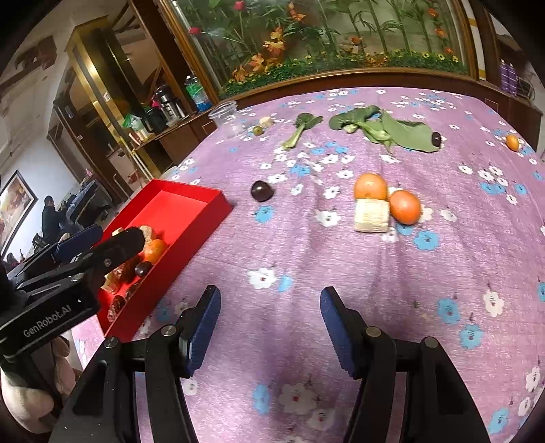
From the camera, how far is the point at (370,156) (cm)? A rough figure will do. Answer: 24 centimeters
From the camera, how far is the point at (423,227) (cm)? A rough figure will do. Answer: 16 centimeters
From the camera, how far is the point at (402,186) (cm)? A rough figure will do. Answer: 19 centimeters
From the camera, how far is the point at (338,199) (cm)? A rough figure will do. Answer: 22 centimeters
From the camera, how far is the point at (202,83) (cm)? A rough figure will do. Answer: 116 centimeters
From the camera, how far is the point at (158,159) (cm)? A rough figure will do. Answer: 192 centimeters
